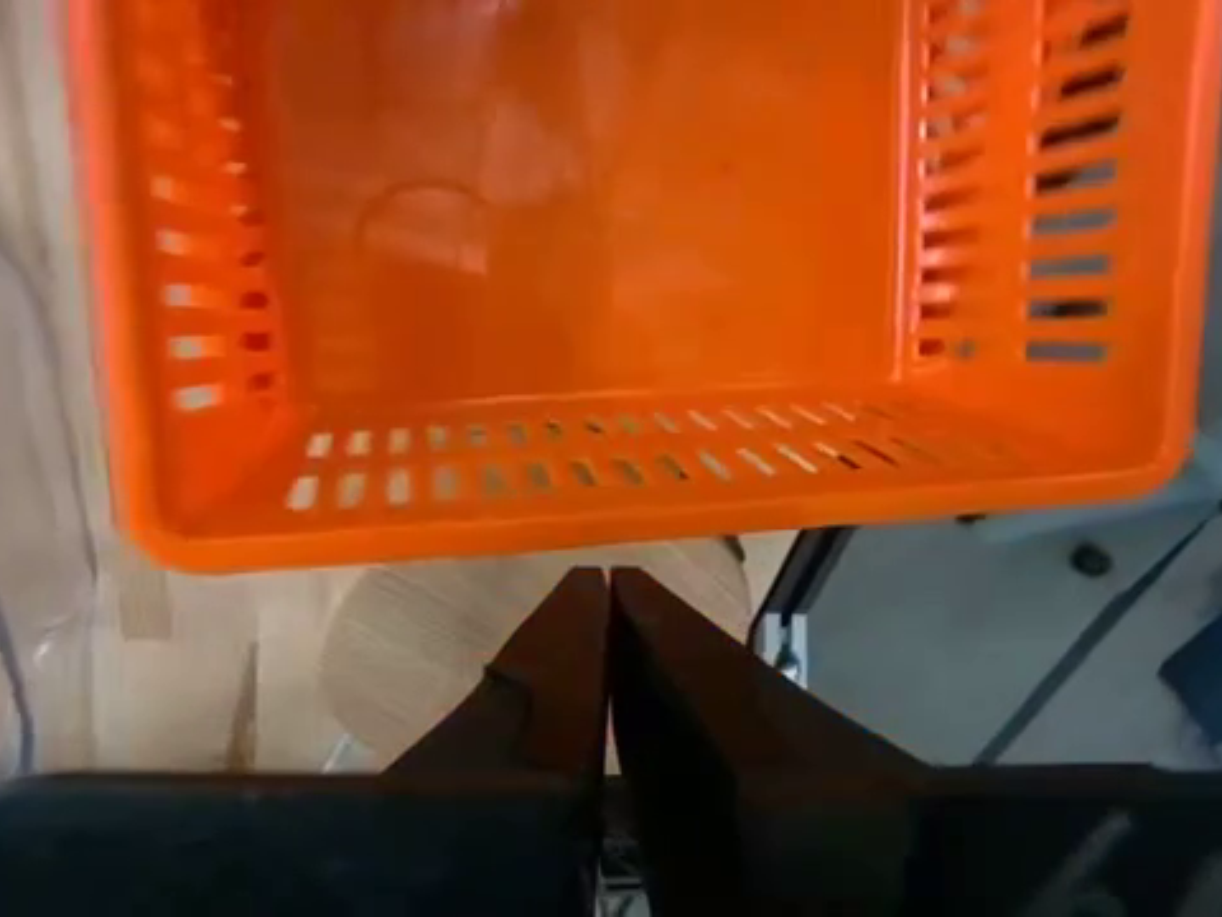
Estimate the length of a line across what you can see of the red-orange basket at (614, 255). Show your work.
Actual span ≈ 19.1 cm
Edge pixels: (98, 285), (1205, 285)
Apparent span = 1205 − 98 = 1107 px
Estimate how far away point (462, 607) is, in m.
0.26
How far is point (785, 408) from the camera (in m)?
0.21
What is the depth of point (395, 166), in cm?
19.6
